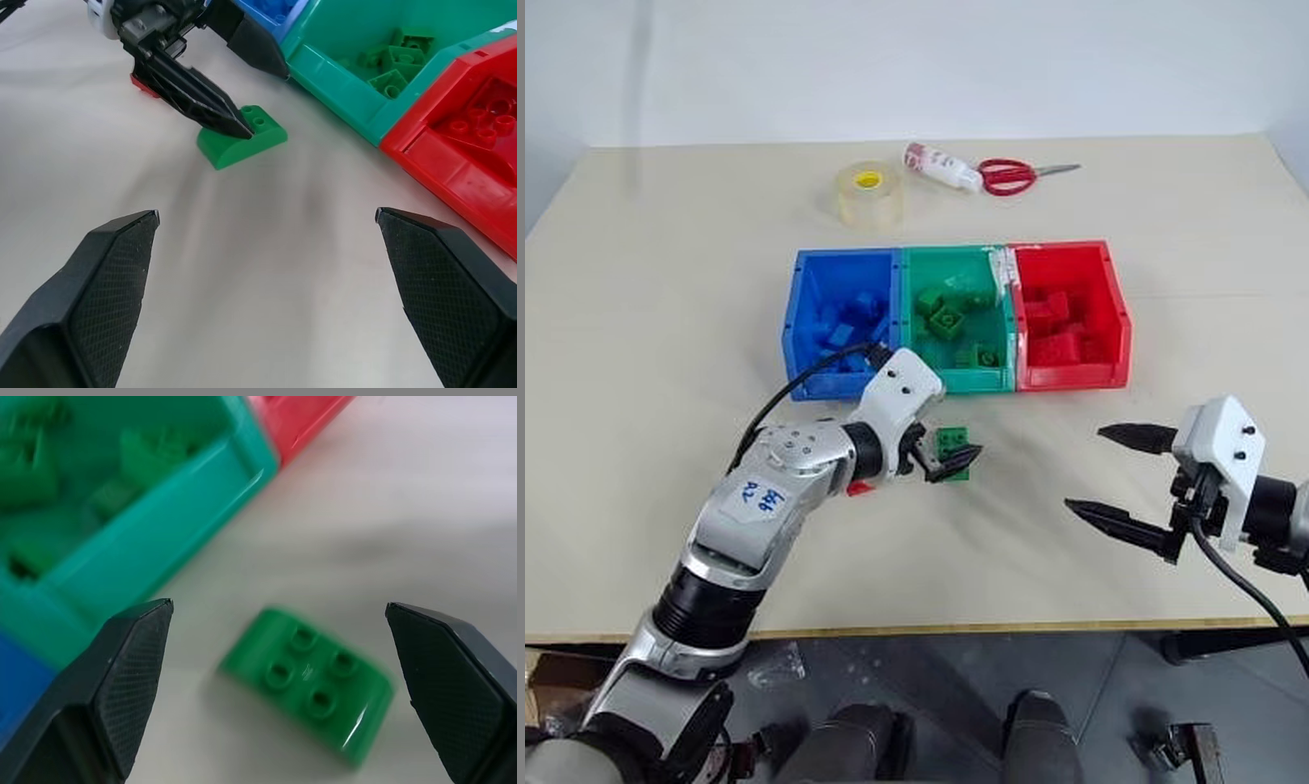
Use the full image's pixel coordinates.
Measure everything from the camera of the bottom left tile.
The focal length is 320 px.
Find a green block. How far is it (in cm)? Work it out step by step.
Pixel: (312, 679)
Opposite edges: (245, 630), (378, 728)
Span in pixels = √((378 - 245)² + (728 - 630)²) = 165 px
Physical span ≈ 6.6 cm
Distance from the camera = focal length × physical span / span in pixels = 320 × 6.6 / 165 = 12.8 cm
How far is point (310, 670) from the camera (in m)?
0.127
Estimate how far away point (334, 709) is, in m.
0.117
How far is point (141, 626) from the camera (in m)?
0.076
